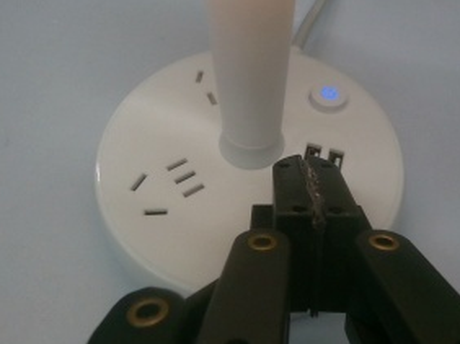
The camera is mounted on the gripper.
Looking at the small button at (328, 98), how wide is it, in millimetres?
16 millimetres
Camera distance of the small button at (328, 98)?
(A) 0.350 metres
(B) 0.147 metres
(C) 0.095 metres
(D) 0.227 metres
B
